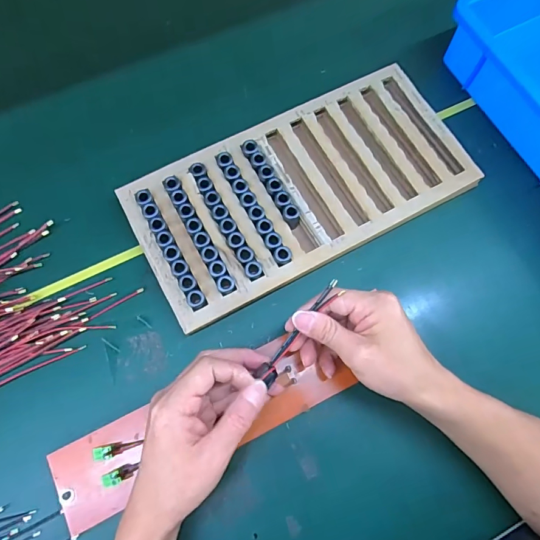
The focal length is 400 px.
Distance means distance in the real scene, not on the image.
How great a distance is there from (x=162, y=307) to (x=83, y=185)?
0.555 ft

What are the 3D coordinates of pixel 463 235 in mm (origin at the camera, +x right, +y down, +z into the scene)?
(212, -38, 438)

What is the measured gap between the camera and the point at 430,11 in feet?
1.881

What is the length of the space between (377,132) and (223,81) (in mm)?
199

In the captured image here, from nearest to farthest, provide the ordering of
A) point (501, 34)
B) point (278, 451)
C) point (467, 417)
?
1. point (467, 417)
2. point (278, 451)
3. point (501, 34)

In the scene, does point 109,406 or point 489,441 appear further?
point 109,406

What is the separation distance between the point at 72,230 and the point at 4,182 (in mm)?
112

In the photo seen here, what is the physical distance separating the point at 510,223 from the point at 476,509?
0.293 meters

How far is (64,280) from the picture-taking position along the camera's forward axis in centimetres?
41.7

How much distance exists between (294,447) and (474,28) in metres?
0.470

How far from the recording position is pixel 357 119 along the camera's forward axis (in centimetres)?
45.8

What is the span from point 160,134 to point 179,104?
0.046 m

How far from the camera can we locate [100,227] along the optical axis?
1.414 feet

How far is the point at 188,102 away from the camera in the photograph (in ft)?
1.593

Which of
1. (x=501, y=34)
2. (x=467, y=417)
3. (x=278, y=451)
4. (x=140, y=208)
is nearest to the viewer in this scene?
(x=467, y=417)

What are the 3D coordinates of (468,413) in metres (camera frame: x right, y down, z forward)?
(0.157, 0.114, 0.317)

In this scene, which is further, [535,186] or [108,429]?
[535,186]

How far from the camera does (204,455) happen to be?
292mm

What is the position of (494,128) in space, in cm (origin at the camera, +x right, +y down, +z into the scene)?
(26.6, -16.9, 47.5)

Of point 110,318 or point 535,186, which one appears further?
point 535,186

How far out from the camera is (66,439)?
1.231 feet

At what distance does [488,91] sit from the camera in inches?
17.87

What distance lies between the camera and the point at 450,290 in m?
0.425
